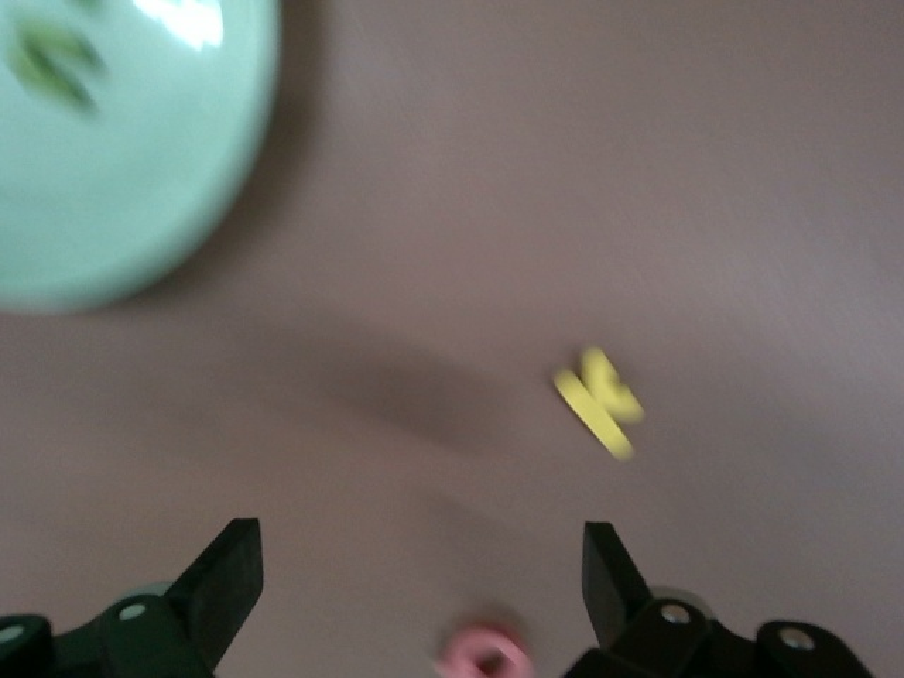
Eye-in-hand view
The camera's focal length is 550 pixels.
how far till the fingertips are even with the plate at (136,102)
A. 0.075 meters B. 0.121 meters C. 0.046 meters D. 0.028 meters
C
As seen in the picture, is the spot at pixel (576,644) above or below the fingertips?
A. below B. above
A
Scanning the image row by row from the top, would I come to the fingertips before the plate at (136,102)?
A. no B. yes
A
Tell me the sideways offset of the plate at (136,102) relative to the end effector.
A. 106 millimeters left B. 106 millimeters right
A
